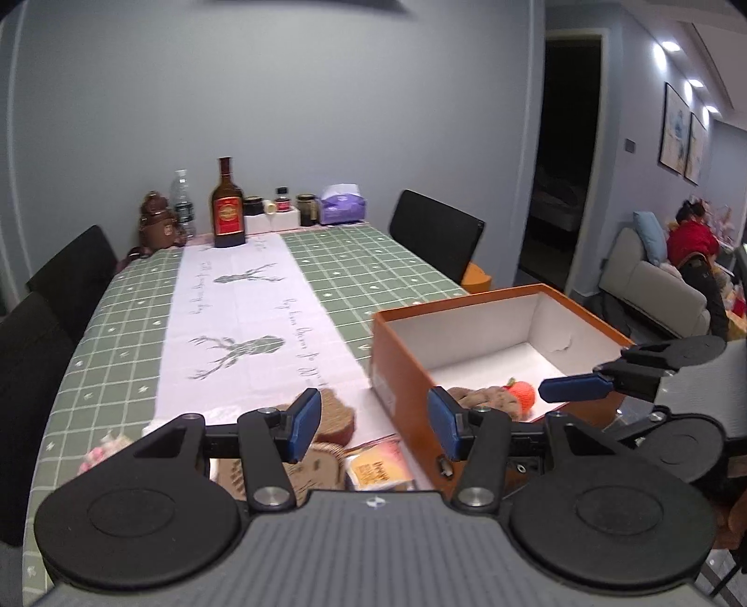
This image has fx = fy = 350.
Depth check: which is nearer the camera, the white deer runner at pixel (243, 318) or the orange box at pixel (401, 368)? The orange box
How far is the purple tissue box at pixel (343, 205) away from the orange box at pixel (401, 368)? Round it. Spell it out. Eighty-five centimetres
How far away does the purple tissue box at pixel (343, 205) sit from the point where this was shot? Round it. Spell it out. One hundred ten centimetres
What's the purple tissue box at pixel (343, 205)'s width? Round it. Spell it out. Sixteen centimetres
